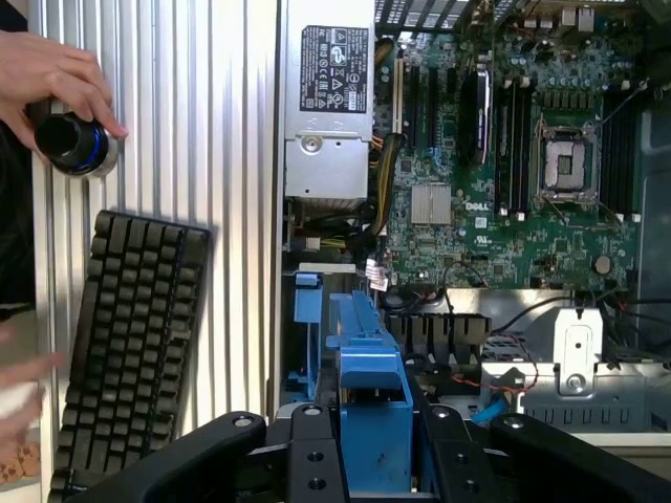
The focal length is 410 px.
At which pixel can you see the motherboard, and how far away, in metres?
(525, 177), 0.461 metres

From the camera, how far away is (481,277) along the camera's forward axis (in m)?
0.461

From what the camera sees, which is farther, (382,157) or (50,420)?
(50,420)

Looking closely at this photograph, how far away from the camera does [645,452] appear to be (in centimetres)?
37.3

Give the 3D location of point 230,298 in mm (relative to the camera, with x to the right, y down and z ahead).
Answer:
(-124, 50, 488)

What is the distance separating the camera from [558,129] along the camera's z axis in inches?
18.28

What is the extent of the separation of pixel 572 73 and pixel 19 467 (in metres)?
0.913

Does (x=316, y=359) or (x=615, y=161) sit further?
(x=615, y=161)

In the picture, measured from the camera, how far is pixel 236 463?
95 millimetres

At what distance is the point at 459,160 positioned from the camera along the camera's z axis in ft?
1.434

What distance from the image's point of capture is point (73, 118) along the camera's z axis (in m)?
0.422

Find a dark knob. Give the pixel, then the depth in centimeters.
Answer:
(71, 140), 41.8 centimeters

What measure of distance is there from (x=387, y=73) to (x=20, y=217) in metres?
0.469

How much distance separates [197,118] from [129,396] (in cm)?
32.0

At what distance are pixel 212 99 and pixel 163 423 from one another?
1.214 ft

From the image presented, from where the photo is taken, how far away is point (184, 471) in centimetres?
8.2

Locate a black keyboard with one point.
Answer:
(130, 335)

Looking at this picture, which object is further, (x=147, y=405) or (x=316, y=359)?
(x=147, y=405)

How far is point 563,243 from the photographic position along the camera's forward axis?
0.474 metres

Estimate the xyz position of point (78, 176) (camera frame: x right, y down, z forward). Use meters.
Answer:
(-0.287, -0.089, 0.456)
